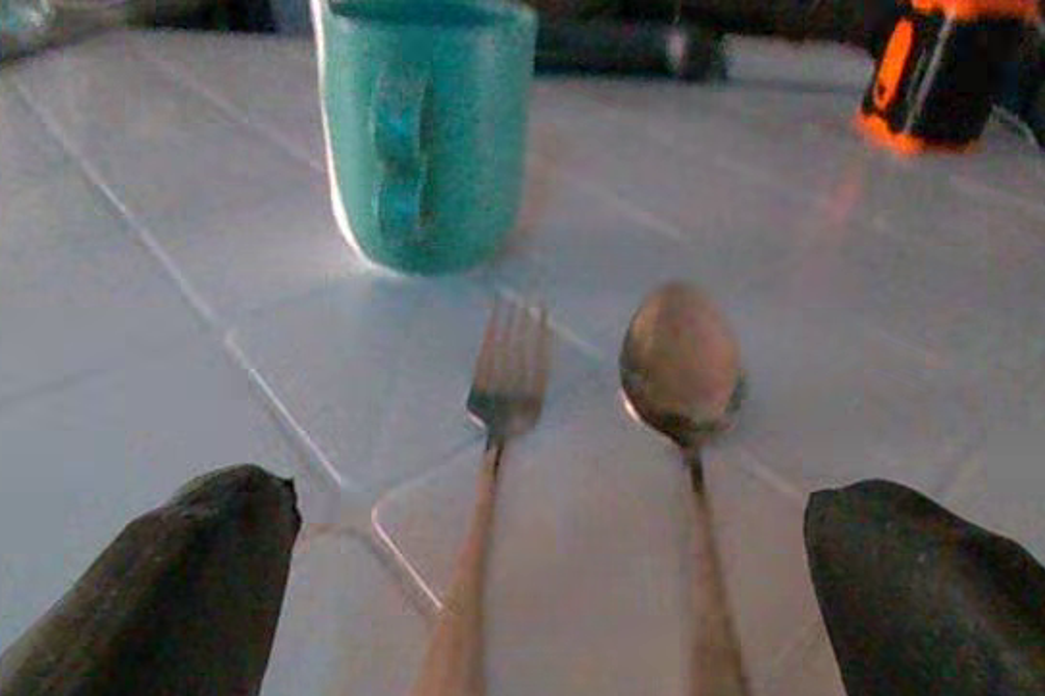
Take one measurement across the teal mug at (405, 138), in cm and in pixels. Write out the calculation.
True size ≈ 7.3 cm
Edge pixels: (326, 138), (526, 138)
Size in pixels = 526 - 326 = 200 px
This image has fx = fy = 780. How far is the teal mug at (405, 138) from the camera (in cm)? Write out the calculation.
Depth = focal length · true size / size in pixels = 780 · 7.3 / 200 = 28.5 cm
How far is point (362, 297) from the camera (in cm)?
29.8
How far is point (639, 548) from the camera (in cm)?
19.6
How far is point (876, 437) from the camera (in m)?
0.240
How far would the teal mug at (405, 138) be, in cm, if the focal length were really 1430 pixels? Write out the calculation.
Depth = focal length · true size / size in pixels = 1430 · 7.3 / 200 = 52.2 cm
